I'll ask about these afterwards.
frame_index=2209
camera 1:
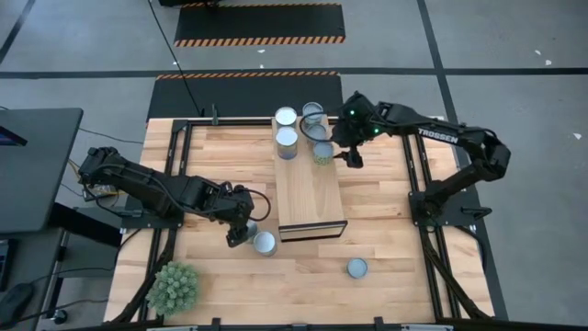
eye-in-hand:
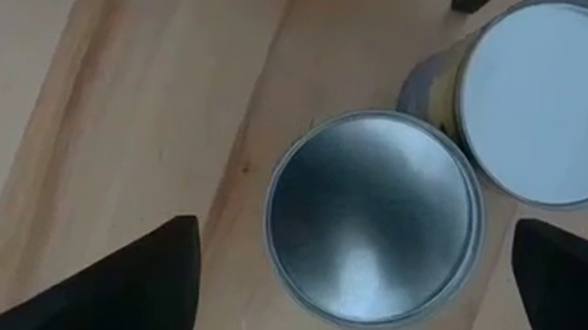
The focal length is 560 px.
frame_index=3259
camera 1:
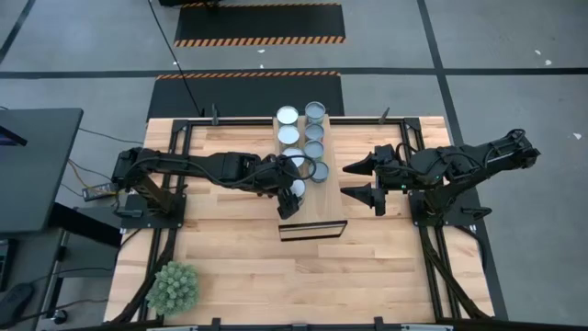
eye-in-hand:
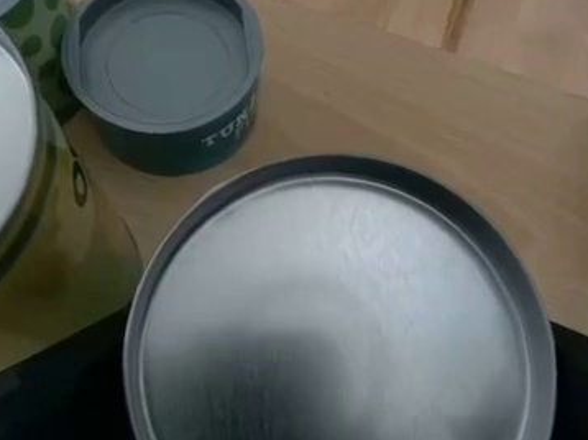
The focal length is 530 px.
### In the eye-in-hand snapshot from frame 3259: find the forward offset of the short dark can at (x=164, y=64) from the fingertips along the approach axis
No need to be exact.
9cm

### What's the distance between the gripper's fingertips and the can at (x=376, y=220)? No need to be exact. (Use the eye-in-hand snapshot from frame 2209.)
7cm

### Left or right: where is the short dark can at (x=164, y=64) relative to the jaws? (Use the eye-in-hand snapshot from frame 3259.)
left

